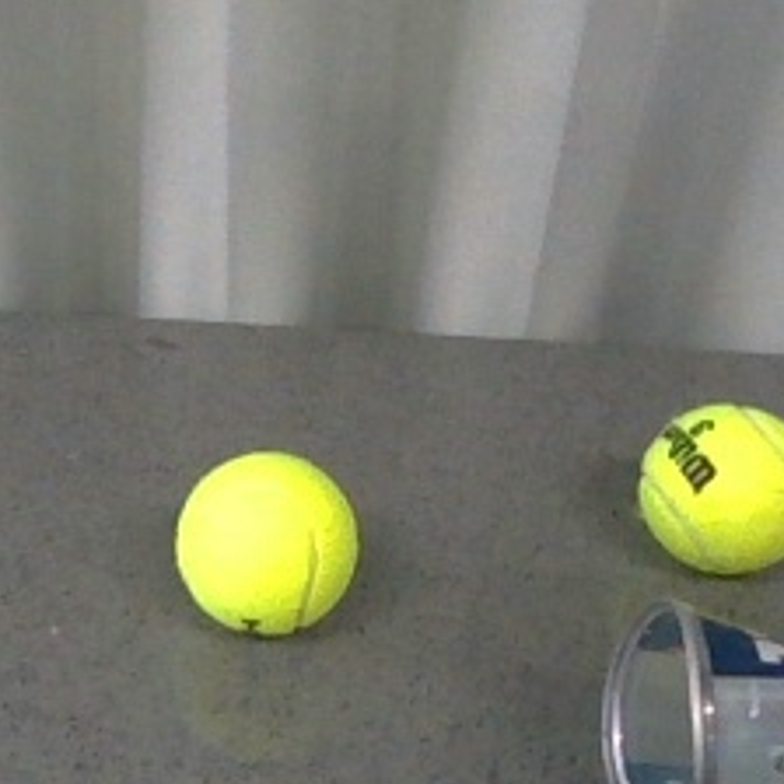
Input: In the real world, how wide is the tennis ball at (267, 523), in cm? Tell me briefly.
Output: To fit around the tennis ball at (267, 523), the fingers should spread 6.6 cm.
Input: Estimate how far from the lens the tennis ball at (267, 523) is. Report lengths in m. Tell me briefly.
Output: From the lens, the tennis ball at (267, 523) is about 0.497 m away.
